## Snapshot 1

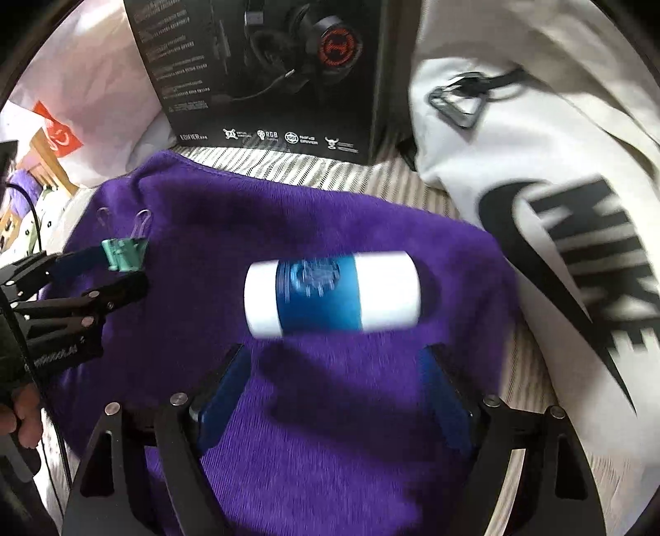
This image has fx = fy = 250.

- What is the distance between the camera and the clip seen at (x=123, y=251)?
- 13.7 centimeters.
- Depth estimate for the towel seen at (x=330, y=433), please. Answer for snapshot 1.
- 10.9 centimeters.
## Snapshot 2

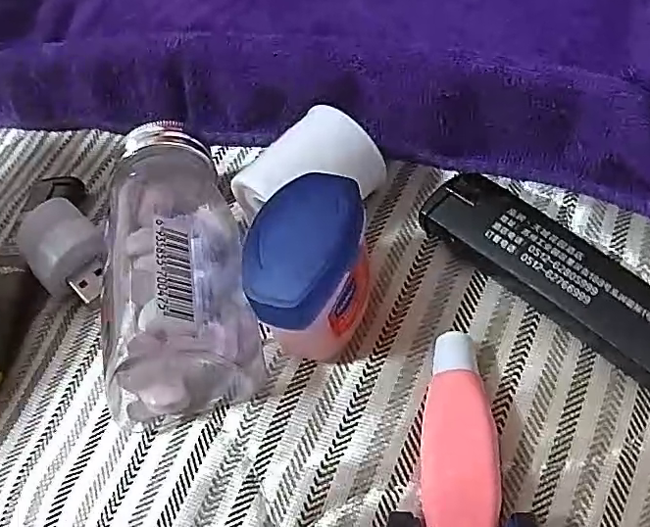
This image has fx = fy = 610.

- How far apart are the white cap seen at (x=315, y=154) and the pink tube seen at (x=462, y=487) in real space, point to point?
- 8.8 centimeters.
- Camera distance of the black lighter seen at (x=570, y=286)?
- 13.2 centimeters.
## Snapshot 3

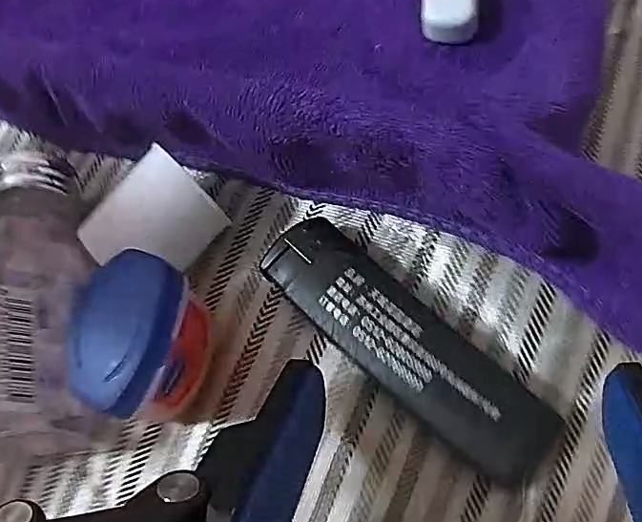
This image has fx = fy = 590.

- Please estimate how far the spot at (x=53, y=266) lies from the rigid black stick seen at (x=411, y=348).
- 9.2 centimeters.
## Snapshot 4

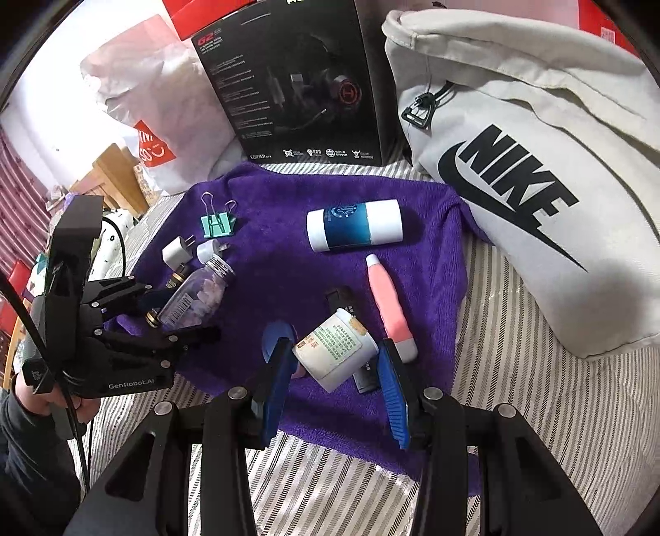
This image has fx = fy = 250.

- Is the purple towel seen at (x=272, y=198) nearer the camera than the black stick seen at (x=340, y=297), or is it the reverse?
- The black stick.
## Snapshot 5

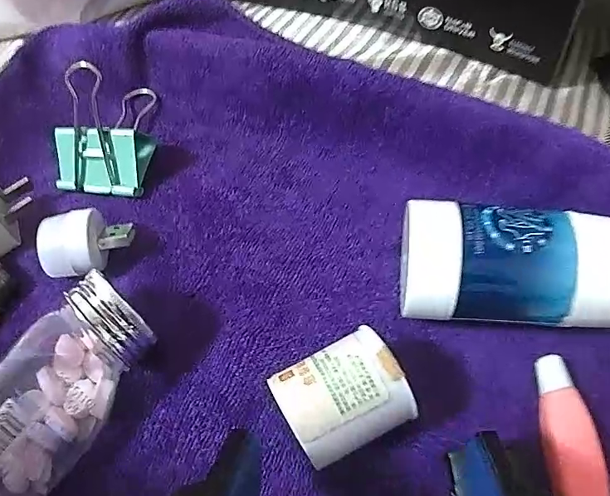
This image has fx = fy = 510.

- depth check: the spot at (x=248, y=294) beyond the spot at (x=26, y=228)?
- No.
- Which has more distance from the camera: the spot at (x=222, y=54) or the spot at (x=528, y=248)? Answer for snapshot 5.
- The spot at (x=222, y=54).
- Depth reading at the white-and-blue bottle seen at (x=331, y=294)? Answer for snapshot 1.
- 10.3 centimeters.
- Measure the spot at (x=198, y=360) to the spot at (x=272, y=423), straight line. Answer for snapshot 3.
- 4.5 centimeters.
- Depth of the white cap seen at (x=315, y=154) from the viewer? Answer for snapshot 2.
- 15.2 centimeters.
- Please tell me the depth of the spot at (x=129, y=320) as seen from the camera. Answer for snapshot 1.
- 13.3 centimeters.
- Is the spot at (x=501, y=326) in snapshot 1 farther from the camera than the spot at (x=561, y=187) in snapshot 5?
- No.
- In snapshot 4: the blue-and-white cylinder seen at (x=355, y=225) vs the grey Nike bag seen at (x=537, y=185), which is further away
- The blue-and-white cylinder.
